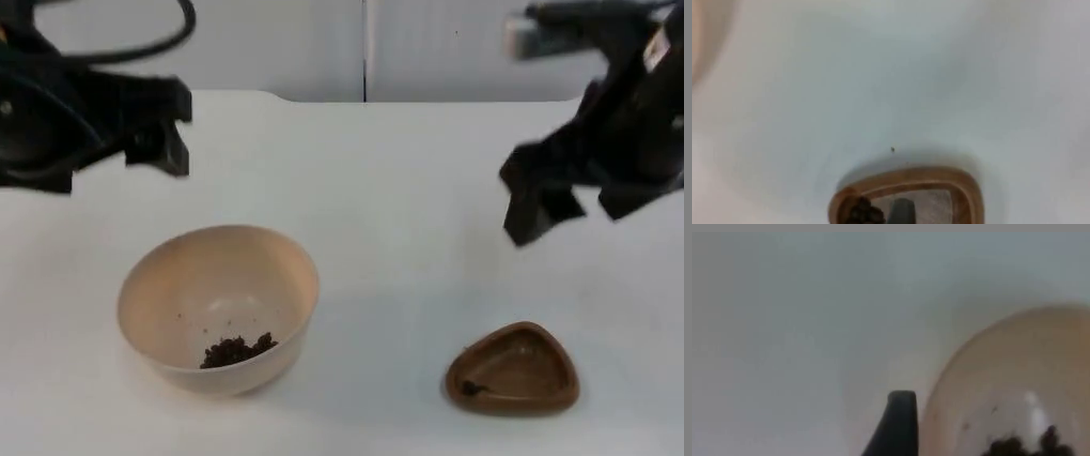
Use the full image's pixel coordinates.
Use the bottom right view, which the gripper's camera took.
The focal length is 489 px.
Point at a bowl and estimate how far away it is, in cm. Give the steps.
Pixel: (1047, 369)
Endpoints: (1030, 310), (1030, 451)
Apparent span = 451 - 310 = 141 px
Real span ≈ 8.1 cm
Depth = focal length · real span / apparent span = 489 · 8.1 / 141 = 28.1 cm
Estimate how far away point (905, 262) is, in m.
0.29
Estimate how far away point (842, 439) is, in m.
0.27
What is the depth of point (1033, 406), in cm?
28.4
